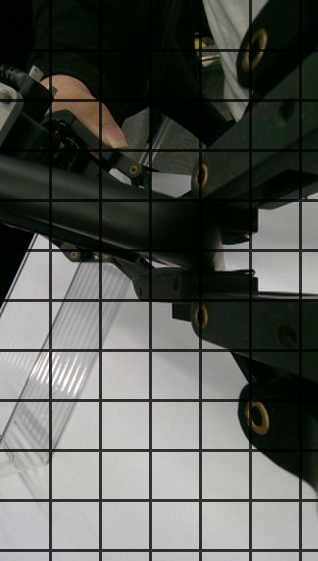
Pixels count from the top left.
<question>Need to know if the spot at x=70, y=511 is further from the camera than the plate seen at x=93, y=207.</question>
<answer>Yes</answer>
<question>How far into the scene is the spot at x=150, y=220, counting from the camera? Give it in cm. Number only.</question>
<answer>7.3</answer>
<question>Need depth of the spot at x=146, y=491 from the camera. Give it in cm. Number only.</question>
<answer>24.7</answer>
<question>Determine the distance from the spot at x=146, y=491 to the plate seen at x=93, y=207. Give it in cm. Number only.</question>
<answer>26.6</answer>
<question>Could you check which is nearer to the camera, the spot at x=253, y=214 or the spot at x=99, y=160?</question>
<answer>spot at x=253, y=214</answer>
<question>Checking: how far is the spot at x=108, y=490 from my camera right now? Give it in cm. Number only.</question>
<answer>26.9</answer>
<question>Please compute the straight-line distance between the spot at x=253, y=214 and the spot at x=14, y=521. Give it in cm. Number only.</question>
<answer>42.3</answer>
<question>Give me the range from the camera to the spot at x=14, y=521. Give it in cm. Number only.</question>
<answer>32.3</answer>
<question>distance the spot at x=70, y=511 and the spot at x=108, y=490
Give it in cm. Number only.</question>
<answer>5.5</answer>
